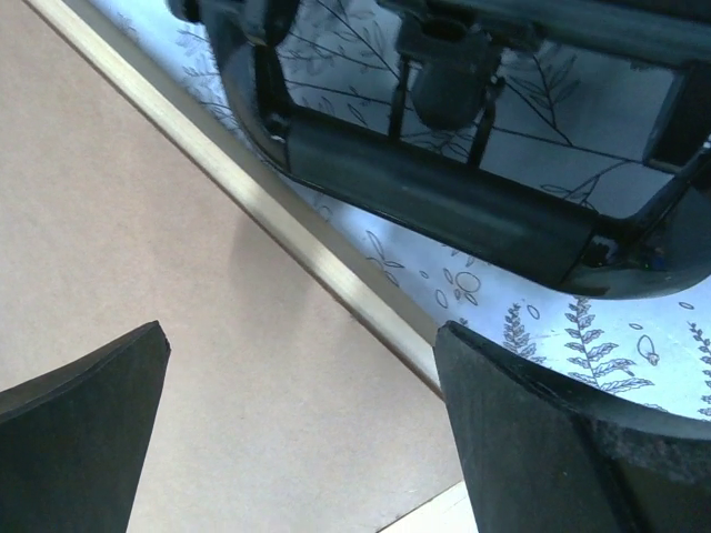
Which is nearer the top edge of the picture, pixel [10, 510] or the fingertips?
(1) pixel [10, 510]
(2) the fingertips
(2)
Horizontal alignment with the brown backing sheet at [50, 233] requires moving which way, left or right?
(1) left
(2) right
(1)
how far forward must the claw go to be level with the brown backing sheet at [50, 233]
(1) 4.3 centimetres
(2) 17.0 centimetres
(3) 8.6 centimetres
(3)
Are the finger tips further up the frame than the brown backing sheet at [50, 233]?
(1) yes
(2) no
(2)
